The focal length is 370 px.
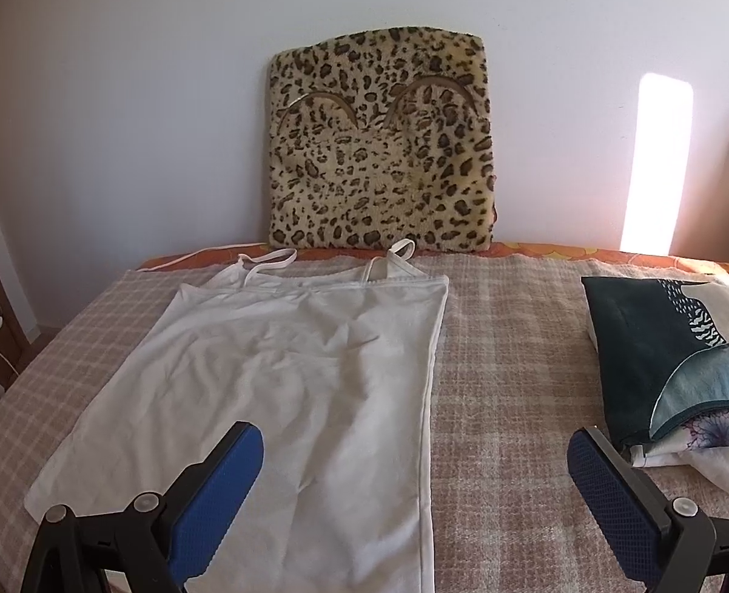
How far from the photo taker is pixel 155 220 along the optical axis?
814mm

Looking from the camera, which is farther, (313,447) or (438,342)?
(438,342)

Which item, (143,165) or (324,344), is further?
(143,165)

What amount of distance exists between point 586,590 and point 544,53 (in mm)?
678

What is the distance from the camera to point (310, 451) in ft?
0.83

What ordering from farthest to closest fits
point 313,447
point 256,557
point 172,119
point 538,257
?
1. point 172,119
2. point 538,257
3. point 313,447
4. point 256,557

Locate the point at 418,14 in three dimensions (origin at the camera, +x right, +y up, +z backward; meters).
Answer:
(0.070, 0.465, -0.483)

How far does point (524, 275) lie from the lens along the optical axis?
43.5 centimetres

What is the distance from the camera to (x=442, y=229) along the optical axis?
1.737 feet

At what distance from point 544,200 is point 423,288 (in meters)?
0.34

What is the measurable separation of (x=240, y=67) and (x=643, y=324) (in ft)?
2.46

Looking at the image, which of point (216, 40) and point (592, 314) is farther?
point (216, 40)

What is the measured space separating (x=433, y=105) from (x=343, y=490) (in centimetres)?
50.5

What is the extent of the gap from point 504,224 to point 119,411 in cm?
64.5

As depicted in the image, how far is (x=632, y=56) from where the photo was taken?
41.2 centimetres

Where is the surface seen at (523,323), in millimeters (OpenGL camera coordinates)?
(161, -26, -356)

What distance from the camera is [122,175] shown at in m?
0.77

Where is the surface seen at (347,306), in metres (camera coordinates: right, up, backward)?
(-0.018, -0.011, -0.409)

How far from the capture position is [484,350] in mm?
332

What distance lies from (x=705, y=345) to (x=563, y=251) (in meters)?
0.32

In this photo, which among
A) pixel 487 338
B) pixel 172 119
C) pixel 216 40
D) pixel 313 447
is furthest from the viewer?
pixel 172 119

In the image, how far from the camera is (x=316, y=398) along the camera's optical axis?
30.1cm

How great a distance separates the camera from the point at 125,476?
24.2 centimetres
